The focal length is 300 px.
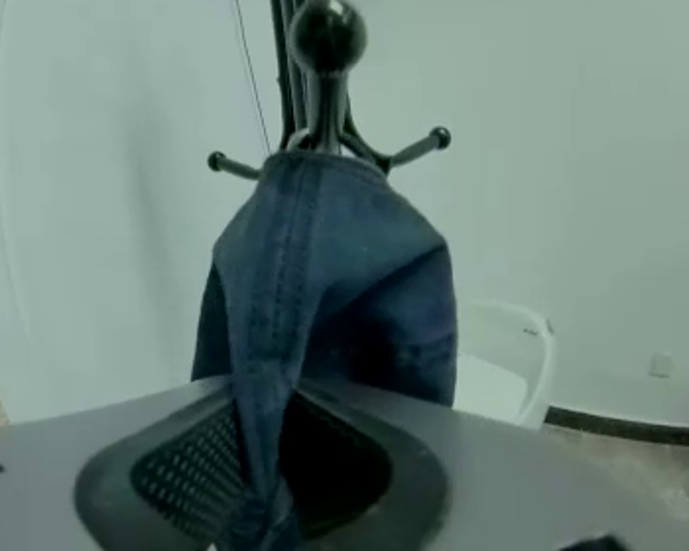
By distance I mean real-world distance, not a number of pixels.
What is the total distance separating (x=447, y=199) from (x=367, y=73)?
744 millimetres

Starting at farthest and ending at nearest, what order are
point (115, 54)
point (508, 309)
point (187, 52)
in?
1. point (508, 309)
2. point (187, 52)
3. point (115, 54)

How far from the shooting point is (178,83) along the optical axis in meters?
0.573

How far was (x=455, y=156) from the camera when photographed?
121.9 cm

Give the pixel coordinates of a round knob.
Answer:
(329, 36)

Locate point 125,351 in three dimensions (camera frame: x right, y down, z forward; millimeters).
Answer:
(-510, 202, 585)

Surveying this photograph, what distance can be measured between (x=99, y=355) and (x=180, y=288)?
0.259 meters

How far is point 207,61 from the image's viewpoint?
0.622 meters

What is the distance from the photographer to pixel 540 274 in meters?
1.151

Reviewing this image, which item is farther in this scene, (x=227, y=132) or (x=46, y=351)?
(x=227, y=132)

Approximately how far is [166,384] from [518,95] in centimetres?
154.5

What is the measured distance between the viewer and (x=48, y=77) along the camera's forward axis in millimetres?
330

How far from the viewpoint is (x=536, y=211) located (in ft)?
3.603

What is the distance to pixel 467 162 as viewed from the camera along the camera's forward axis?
1.198m

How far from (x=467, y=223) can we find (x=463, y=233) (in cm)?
4.6

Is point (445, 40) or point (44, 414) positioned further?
point (445, 40)

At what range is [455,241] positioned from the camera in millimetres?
1322

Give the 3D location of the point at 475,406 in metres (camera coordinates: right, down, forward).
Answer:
(0.389, 0.381, 0.858)
